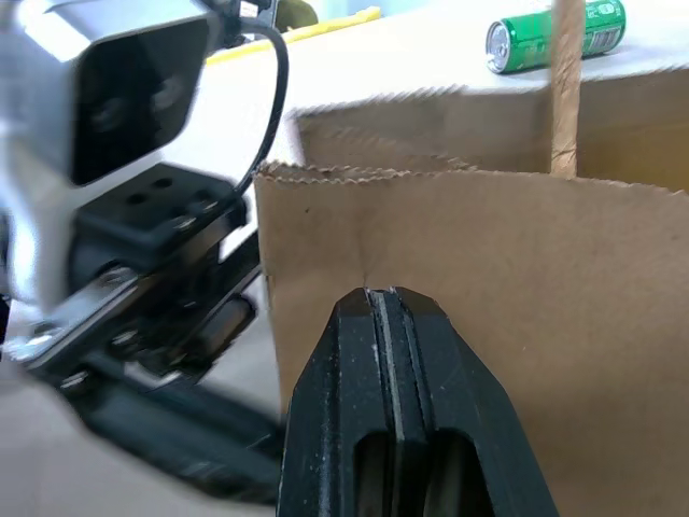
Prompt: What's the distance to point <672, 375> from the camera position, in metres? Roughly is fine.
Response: 0.09 metres

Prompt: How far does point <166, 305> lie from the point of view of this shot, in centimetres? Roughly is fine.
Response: 12 centimetres

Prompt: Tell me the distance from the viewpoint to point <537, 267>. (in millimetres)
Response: 96 millimetres

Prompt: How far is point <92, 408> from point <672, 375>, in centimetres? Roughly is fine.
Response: 13 centimetres

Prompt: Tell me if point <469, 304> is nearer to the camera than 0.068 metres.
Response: no

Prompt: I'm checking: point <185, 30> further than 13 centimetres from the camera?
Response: no

